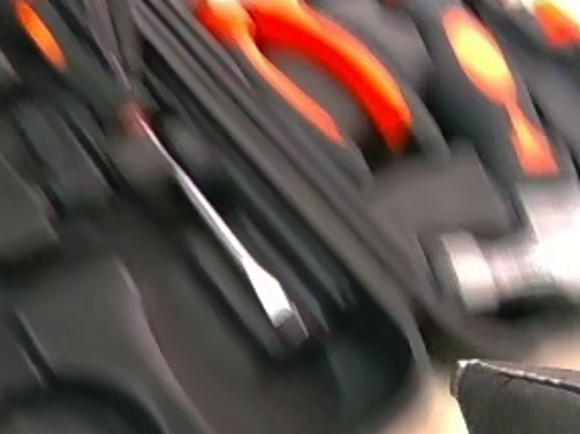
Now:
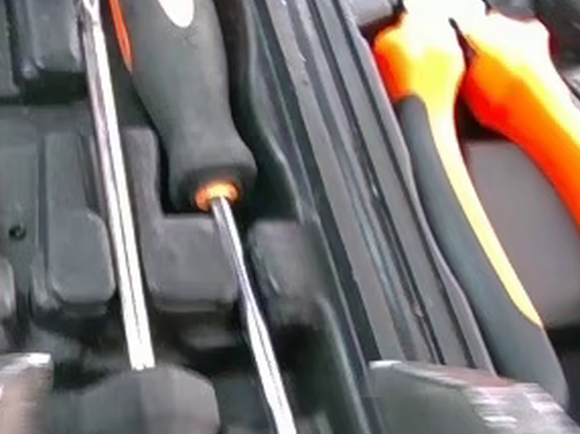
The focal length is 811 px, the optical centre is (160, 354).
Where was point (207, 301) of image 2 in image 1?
[161, 180]
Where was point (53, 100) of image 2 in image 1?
[10, 99]
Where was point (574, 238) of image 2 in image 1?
[346, 93]
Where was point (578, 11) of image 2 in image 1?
out of view
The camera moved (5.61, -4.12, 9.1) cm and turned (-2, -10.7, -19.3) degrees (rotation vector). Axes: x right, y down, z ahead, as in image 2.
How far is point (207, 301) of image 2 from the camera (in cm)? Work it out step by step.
Match in image 1: (161, 180)
Lens distortion: small
Without the rotation = (161, 180) rotated by (2, 10.7, 19.3) degrees = (377, 182)
Disparity in x = 377 - 207 = 170 px
Pixels from centre = 377 - 160 = 217 px
Depth = (focal length * move right - pixels from centre * move ahead) / disparity = (811 * 5.61 - 217 * 9.1) / 170 = (4549.71 - 1974.7) / 170 = 2575.01 / 170 = 15.1 cm
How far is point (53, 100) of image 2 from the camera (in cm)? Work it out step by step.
Match in image 1: (10, 99)
Lens distortion: small
Without the rotation = (10, 99) rotated by (2, 10.7, 19.3) degrees = (257, 60)
Disparity in x = 257 - 53 = 204 px
Pixels from centre = 257 - 160 = 97 px
Depth = (focal length * move right - pixels from centre * move ahead) / disparity = (811 * 5.61 - 97 * 9.1) / 204 = (4549.71 - 882.7) / 204 = 3667.01 / 204 = 18.0 cm
